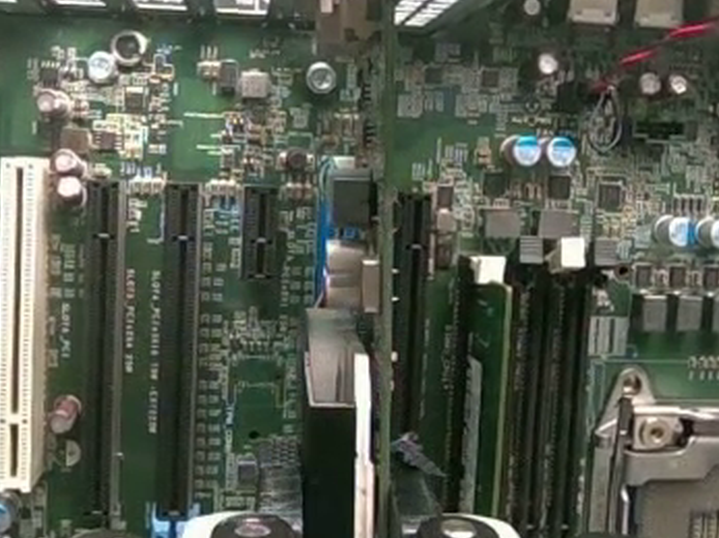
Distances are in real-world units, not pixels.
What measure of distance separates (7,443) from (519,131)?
0.524 ft

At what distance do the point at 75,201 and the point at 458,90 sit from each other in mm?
108

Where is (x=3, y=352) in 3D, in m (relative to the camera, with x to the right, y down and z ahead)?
(-0.091, 0.022, 0.205)

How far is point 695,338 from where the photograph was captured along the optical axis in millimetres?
243

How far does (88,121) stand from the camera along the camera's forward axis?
211mm

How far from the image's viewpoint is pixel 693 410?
244 millimetres

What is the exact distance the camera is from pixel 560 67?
0.224m

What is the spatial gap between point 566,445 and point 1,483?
154mm

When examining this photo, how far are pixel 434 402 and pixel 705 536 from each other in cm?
9.1

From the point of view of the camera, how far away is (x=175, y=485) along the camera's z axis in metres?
0.225

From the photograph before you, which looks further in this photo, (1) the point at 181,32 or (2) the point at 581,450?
(2) the point at 581,450

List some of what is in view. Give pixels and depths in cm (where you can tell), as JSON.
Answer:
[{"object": "gpu", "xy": [334, 450]}, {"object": "motherboard", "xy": [224, 118], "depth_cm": 21.6}]

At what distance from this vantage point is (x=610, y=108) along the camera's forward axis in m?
0.229

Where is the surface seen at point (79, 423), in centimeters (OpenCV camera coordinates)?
(-7.6, 4.2, 21.9)

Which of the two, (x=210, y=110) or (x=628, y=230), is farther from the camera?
(x=628, y=230)

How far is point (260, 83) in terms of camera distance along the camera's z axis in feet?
0.709

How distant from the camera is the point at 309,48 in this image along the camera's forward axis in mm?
217
